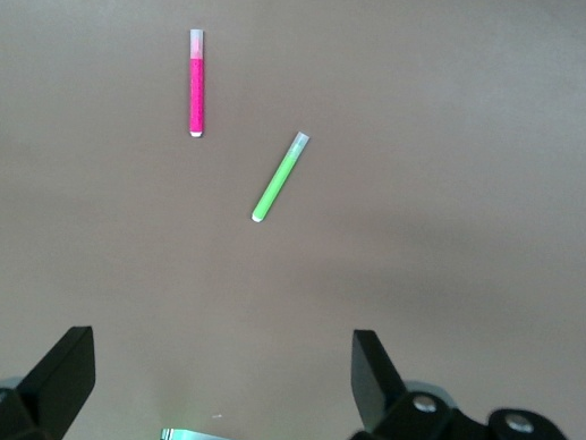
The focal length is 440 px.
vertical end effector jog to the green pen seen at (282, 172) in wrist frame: Up 2.2 centimeters
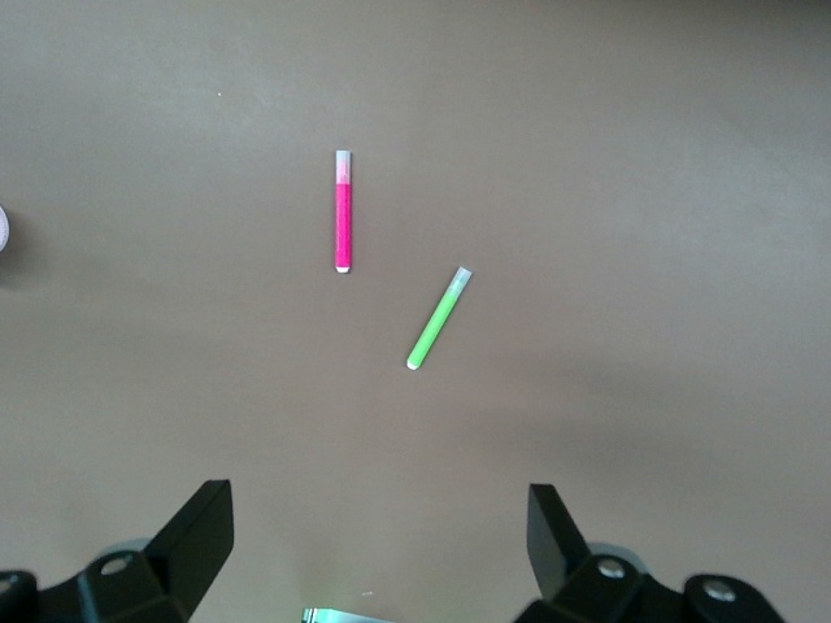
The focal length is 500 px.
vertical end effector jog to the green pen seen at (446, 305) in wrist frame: Up 2.0 centimeters
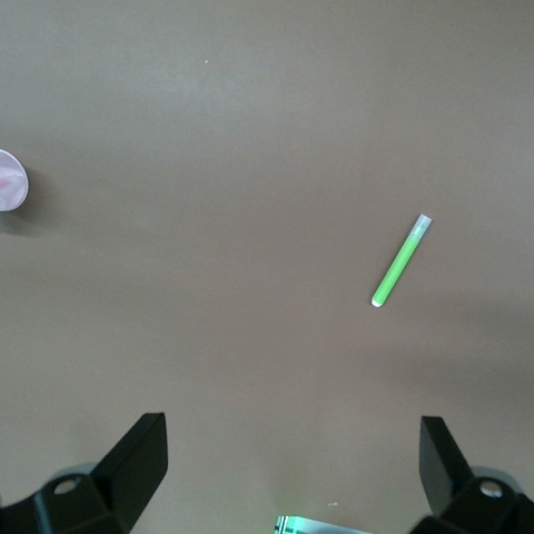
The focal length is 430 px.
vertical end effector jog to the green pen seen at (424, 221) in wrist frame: Up 7.4 centimeters
